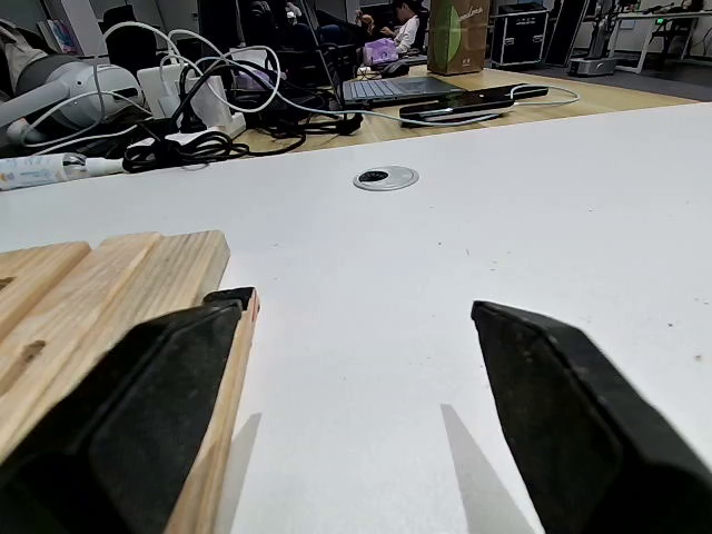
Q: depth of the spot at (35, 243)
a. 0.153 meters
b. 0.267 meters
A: b.
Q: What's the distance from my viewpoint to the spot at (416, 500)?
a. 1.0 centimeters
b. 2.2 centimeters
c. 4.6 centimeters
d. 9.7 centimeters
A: d.
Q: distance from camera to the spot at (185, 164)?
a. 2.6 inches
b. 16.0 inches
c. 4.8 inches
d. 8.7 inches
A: b.
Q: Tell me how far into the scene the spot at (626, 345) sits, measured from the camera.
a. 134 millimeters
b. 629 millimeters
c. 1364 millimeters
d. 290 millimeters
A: a.
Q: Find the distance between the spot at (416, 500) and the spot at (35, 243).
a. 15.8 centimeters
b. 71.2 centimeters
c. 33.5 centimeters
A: c.
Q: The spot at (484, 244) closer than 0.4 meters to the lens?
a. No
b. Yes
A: b.
